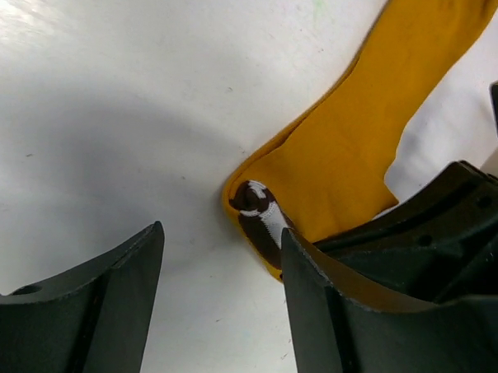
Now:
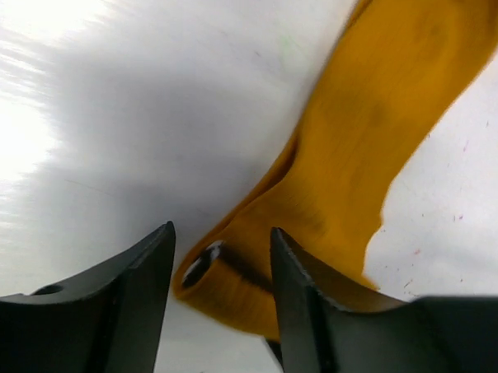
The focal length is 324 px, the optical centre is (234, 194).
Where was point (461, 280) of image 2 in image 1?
hidden
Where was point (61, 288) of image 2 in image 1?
on the gripper
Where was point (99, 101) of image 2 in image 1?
[173, 22]
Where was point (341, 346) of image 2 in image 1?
on the gripper
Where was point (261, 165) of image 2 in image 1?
[290, 111]
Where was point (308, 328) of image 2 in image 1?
on the gripper
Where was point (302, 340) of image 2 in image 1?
on the gripper
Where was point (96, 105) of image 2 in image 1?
[170, 26]
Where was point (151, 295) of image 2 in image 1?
on the gripper
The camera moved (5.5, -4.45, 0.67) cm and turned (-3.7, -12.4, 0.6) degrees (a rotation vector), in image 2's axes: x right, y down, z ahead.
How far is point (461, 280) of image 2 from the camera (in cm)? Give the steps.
Same point in image 1: hidden, so can't triangulate
Estimated depth ≈ 26.4 cm
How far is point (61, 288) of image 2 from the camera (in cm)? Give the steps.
Same point in image 1: it moves with the camera, so can't triangulate
Estimated depth ≈ 7.5 cm
